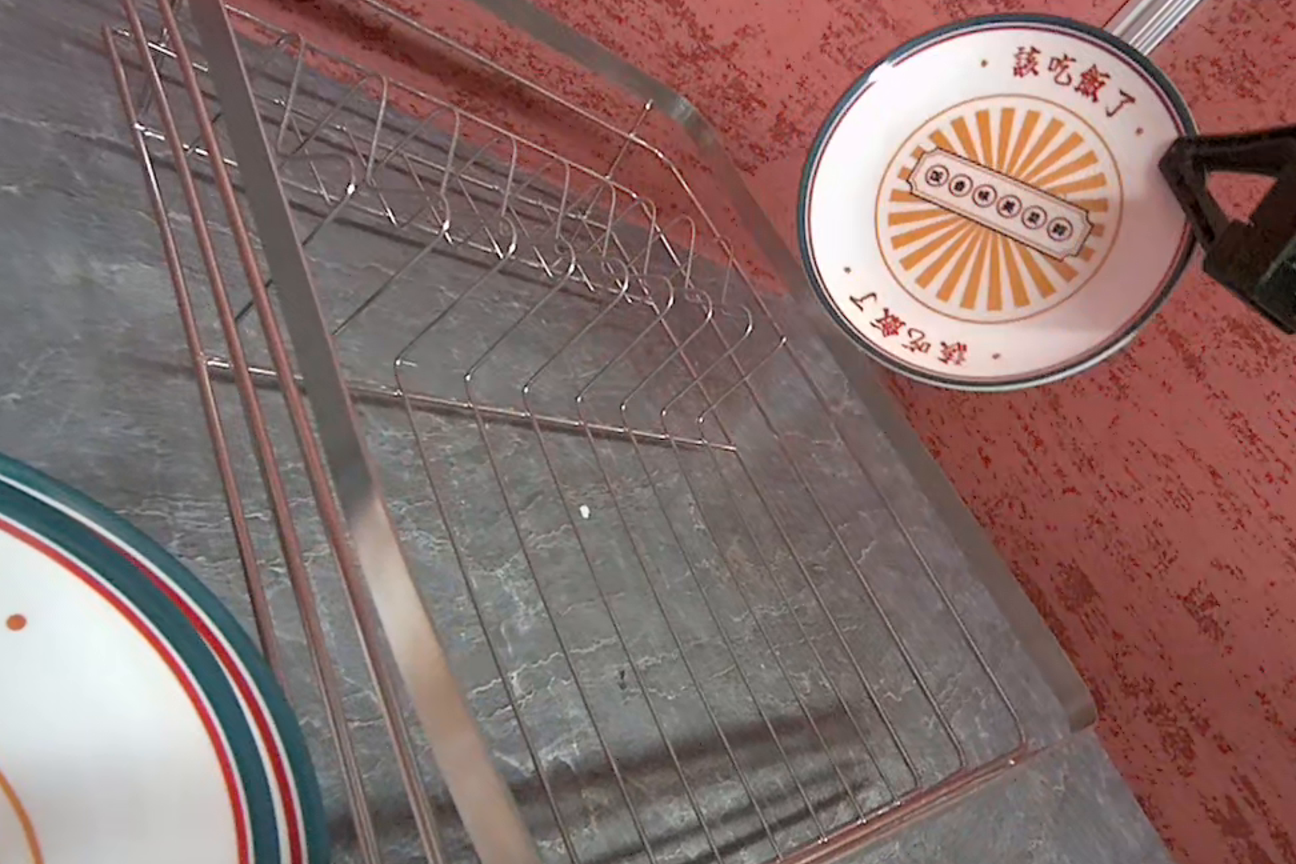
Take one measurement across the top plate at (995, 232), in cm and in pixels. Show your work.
Physical size ≈ 17.5 cm
Opposite edges: (994, 18), (998, 388)
Apparent size = √((998 - 994)² + (388 - 18)²) = 370 px
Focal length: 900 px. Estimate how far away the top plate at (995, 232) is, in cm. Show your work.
Distance from the camera = focal length × physical size / apparent size = 900 × 17.5 / 370 = 42.6 cm
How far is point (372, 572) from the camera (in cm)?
17.8
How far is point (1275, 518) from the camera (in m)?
0.706
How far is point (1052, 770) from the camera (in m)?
0.601
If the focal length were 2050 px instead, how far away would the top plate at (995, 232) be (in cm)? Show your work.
Distance from the camera = focal length × physical size / apparent size = 2050 × 17.5 / 370 = 97.0 cm
